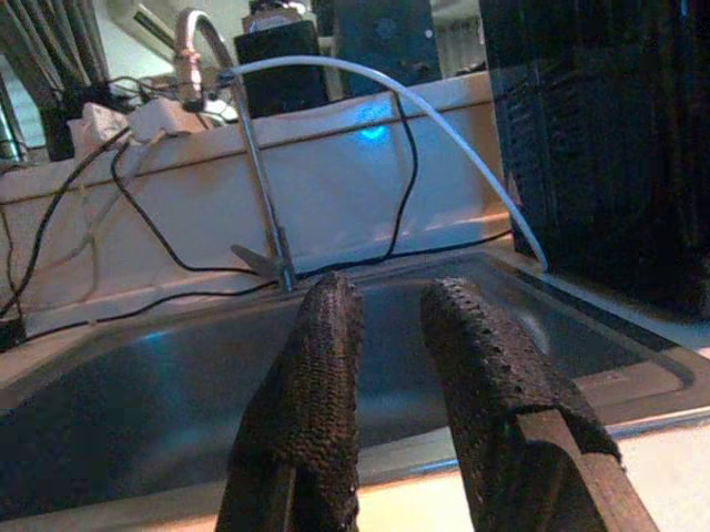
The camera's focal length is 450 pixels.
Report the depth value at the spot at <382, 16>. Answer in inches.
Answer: 26.8 in
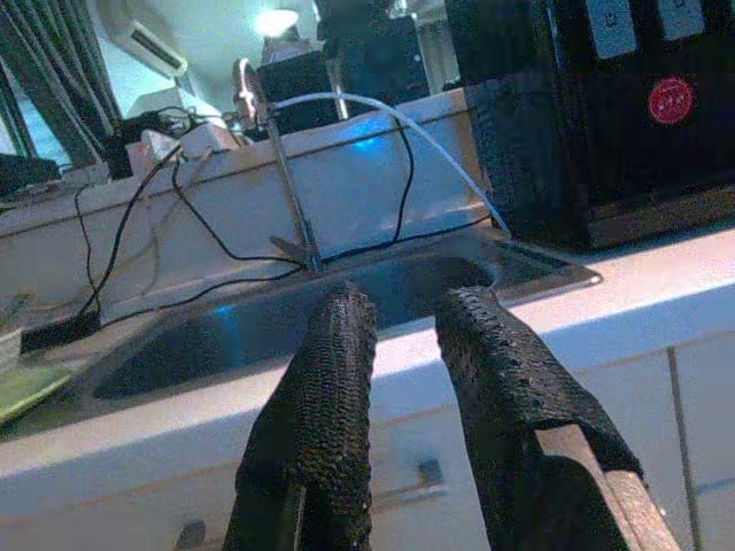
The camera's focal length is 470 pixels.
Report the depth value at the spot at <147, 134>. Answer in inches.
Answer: 30.8 in
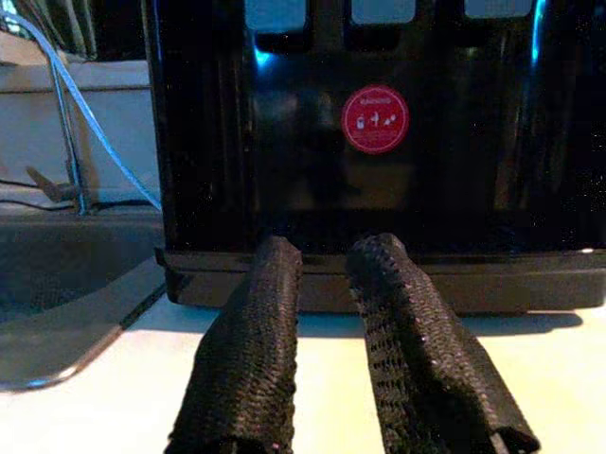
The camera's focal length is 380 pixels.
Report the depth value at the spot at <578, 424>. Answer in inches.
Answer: 6.3 in
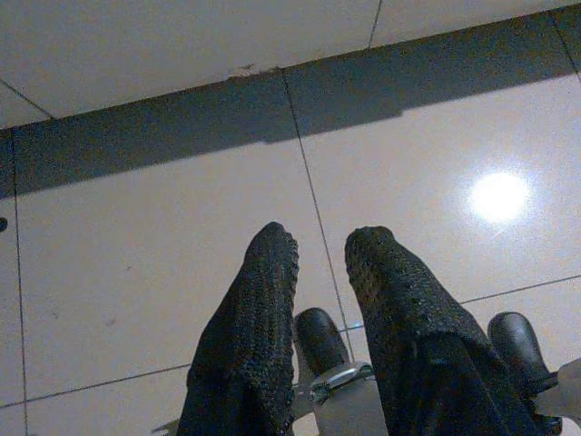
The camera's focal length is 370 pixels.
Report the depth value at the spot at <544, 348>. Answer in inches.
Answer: 24.2 in
